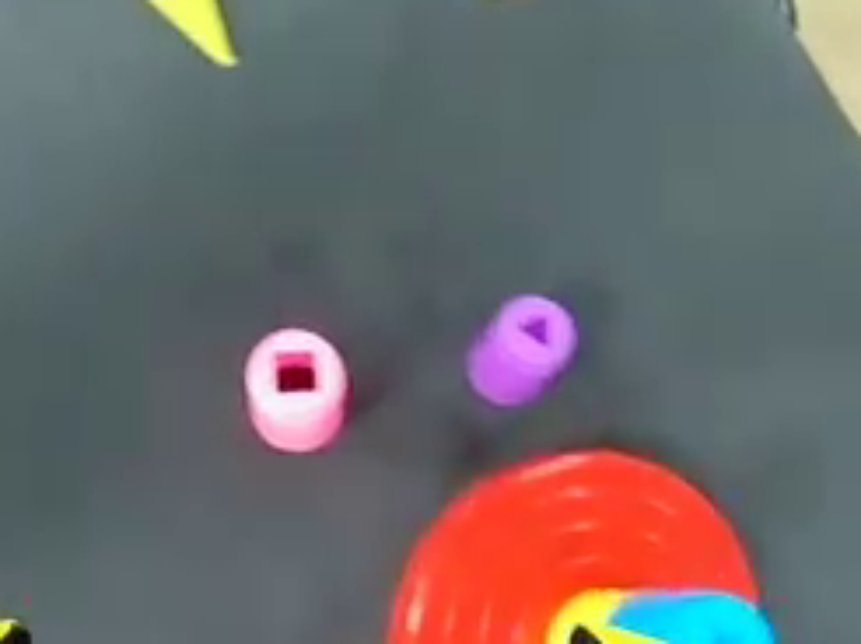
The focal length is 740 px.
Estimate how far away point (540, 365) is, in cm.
28.8
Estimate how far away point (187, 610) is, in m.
0.30
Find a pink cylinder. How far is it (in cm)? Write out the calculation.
Pixel: (292, 372)
Edge pixels: (246, 390), (344, 390)
Span in the image = 344 - 246 = 98 px
Real span: about 3.7 cm
Depth = focal length * real span / span in the image = 740 * 3.7 / 98 = 27.9 cm
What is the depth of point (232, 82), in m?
0.39
